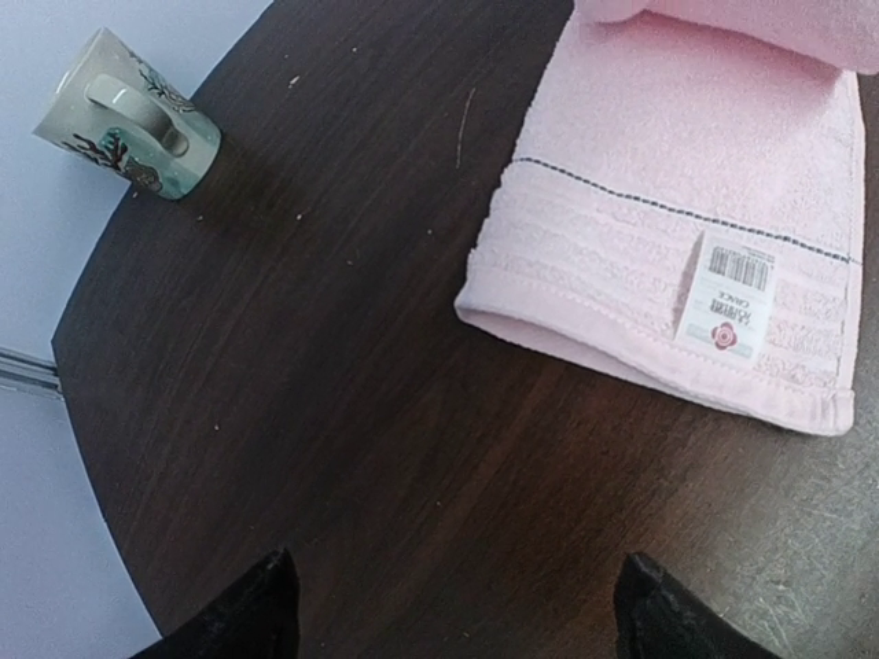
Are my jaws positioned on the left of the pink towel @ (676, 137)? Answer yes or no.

Yes

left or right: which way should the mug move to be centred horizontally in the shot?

Right

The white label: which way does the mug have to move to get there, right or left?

Right

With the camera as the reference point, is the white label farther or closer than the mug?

Closer

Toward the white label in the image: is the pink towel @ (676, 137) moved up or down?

Down

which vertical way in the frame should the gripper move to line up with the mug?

Up

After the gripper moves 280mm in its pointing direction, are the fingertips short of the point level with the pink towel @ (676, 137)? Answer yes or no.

No

